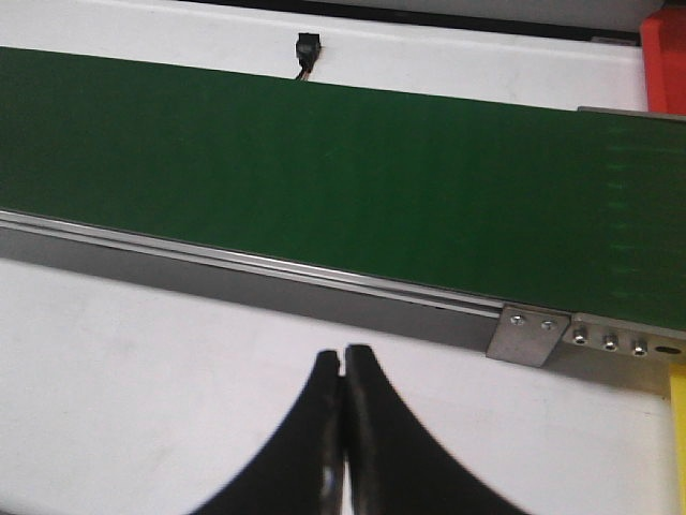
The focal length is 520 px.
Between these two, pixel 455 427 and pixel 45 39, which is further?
pixel 45 39

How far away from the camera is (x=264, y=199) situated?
32.2 cm

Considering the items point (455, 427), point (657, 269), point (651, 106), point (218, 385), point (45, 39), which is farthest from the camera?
point (45, 39)

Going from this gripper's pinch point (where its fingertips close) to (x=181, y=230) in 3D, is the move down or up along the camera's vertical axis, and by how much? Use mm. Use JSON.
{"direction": "up", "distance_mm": 41}

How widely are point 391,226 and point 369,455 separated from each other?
0.235 m

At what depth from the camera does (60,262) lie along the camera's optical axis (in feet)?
1.252

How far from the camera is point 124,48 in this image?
1.721 feet

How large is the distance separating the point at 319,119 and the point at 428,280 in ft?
0.462

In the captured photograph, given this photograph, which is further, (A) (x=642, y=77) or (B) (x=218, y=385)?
(A) (x=642, y=77)

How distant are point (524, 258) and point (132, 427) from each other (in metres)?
0.254

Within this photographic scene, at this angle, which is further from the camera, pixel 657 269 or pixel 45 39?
pixel 45 39

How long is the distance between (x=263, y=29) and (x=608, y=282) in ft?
1.341

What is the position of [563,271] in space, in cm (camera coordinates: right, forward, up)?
(11.5, 28.1, -1.4)

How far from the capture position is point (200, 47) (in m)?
0.517

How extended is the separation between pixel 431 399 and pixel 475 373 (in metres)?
0.032

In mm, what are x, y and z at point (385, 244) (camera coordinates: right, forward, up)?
(22, 298, 1)

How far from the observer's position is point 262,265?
11.95 inches

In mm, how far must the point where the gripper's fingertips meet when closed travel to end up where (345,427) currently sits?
30

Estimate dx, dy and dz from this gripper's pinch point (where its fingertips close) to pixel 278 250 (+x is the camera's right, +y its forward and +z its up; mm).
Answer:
(-40, 184, 29)

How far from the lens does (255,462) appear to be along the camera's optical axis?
0.239 feet

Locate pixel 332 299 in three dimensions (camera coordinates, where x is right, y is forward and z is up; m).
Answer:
(-0.009, 0.353, -0.036)

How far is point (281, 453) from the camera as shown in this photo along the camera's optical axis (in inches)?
2.94

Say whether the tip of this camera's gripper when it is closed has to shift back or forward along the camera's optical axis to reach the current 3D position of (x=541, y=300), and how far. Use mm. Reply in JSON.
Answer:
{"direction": "forward", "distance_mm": 155}

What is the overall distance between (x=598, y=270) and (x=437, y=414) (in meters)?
0.122

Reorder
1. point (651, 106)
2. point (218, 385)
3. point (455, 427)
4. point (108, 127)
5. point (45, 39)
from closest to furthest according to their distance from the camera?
point (455, 427) → point (218, 385) → point (108, 127) → point (651, 106) → point (45, 39)

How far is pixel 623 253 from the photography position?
28.4 cm

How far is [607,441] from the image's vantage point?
299mm
